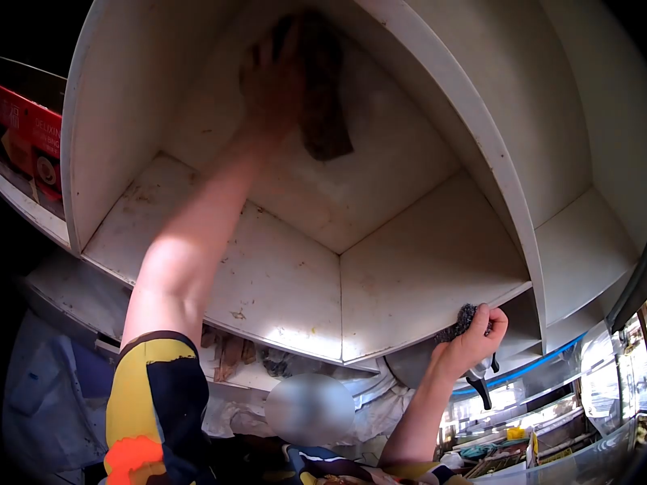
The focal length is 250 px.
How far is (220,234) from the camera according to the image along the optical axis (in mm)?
244

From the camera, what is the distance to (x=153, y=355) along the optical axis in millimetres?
139

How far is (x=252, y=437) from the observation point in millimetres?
329

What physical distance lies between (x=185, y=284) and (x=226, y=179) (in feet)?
0.376

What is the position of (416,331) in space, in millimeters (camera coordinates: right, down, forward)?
(142, 134, 342)

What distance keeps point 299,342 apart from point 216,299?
0.502ft

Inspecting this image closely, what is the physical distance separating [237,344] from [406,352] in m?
0.452

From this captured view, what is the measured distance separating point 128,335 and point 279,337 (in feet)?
0.816

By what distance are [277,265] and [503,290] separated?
1.223 feet

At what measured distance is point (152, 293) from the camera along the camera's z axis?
177mm

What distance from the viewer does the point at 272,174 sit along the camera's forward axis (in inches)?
17.22

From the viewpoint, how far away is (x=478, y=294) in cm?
29.3

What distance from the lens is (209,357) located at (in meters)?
0.579

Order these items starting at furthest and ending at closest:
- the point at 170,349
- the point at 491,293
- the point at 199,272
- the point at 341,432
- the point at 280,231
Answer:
1. the point at 341,432
2. the point at 280,231
3. the point at 491,293
4. the point at 199,272
5. the point at 170,349

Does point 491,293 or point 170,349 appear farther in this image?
point 491,293

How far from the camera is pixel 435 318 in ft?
1.083

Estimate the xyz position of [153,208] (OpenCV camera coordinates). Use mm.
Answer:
(-263, -55, 319)

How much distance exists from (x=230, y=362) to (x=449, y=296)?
56.5 centimetres

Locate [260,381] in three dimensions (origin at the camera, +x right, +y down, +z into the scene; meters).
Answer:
(-0.187, 0.412, 0.642)

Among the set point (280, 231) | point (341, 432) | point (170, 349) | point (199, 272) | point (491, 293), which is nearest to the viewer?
point (170, 349)

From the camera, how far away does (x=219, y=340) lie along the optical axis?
24.12 inches

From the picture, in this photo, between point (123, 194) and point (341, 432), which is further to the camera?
point (341, 432)
